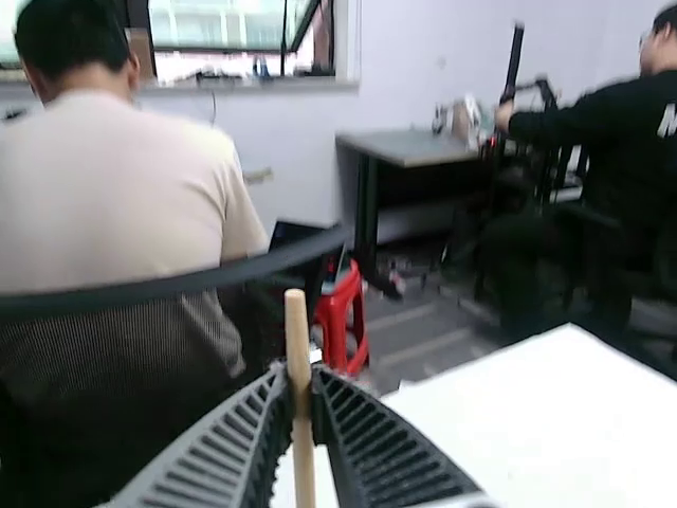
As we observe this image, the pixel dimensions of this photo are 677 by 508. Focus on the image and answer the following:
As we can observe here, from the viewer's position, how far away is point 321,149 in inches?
71.54

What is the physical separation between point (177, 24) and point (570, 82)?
1675mm

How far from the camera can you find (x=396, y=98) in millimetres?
1854

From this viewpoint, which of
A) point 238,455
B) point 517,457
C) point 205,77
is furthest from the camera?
point 205,77

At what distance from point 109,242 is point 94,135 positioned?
0.409ft

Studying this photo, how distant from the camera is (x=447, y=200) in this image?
2041mm

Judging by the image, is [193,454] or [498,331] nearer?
[193,454]

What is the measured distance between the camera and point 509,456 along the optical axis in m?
0.436

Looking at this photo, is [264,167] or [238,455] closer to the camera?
[238,455]

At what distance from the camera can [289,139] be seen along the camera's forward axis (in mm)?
1742

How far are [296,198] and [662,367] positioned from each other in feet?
4.184

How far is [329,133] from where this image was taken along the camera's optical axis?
1.800m

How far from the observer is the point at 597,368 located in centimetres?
52.7

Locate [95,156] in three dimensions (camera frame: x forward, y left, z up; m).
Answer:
(0.538, 0.259, 0.103)

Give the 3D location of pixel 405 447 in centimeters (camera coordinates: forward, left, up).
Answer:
(9.6, -1.5, -3.9)

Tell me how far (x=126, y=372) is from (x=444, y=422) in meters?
0.358

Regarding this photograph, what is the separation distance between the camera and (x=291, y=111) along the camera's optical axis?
5.566ft
